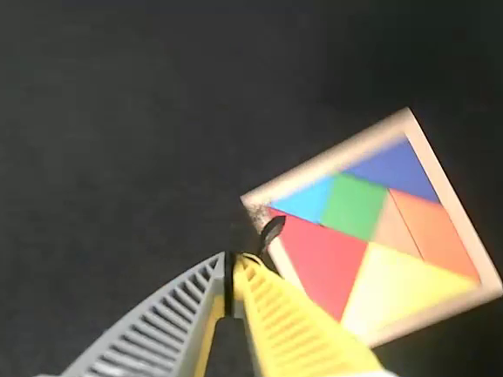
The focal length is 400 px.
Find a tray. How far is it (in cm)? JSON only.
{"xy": [327, 161], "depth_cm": 25.8}
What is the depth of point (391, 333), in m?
0.255
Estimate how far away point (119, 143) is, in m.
0.287
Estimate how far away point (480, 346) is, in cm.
25.0
